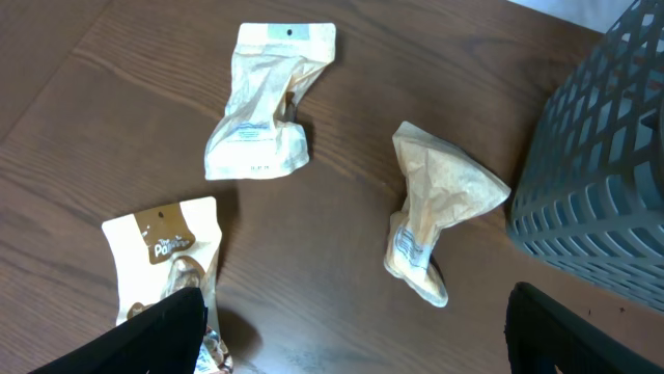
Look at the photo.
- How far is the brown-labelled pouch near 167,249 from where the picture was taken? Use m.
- 0.395 meters.
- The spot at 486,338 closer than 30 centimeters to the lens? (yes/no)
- No.
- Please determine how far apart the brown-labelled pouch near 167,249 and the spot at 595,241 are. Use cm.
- 41.9 centimeters.
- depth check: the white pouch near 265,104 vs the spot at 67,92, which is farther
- The spot at 67,92.
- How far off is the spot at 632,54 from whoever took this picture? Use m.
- 0.258 meters.
